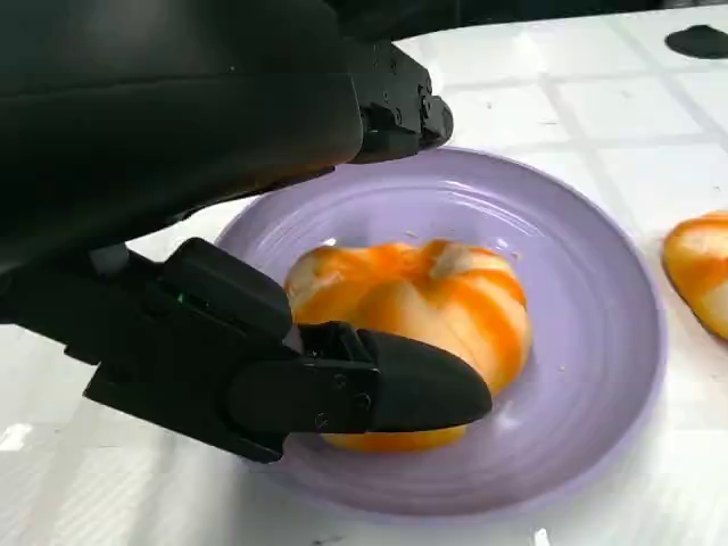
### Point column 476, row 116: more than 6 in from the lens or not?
Yes

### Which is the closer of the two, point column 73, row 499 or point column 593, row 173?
Point column 73, row 499

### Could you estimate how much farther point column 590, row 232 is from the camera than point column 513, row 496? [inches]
2.6 in

